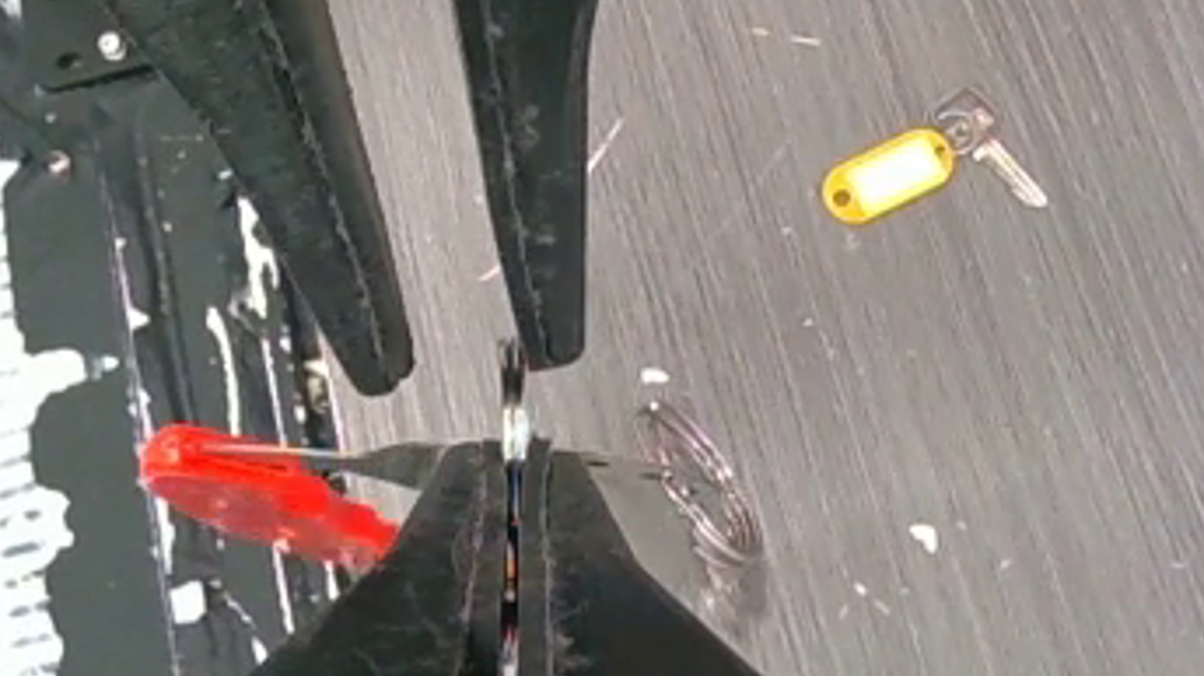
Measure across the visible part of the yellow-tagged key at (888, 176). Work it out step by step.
True size ≈ 4.9 cm
Endpoints: (826, 206), (950, 148)
Size in the image = √((950 − 826)² + (206 − 148)²) = 137 px
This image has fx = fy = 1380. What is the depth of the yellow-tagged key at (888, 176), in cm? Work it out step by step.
Distance = focal length × true size ÷ size in the image = 1380 × 4.9 ÷ 137 = 49.4 cm
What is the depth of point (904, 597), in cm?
45.9
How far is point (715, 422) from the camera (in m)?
0.48
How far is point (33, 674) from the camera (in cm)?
48.4
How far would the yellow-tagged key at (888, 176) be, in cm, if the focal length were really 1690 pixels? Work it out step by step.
Distance = focal length × true size ÷ size in the image = 1690 × 4.9 ÷ 137 = 60.4 cm
